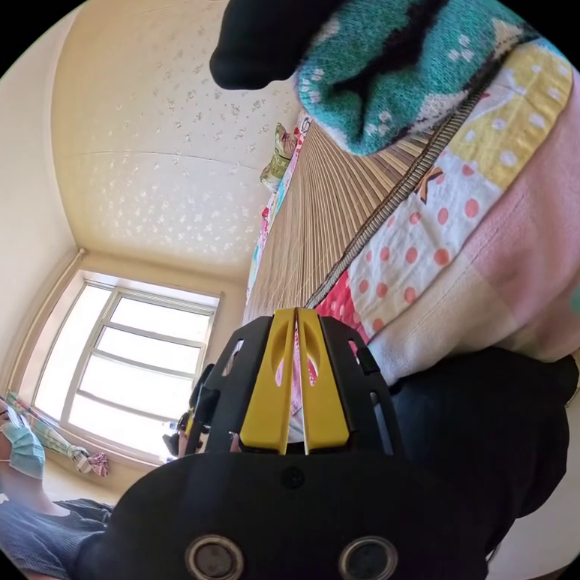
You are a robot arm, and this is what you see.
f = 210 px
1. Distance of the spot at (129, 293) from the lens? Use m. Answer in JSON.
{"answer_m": 2.62}
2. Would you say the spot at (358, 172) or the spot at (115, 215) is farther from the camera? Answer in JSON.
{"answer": "spot at (115, 215)"}
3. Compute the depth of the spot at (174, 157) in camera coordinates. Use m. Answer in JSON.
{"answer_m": 1.78}
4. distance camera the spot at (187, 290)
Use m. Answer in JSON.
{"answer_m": 2.74}
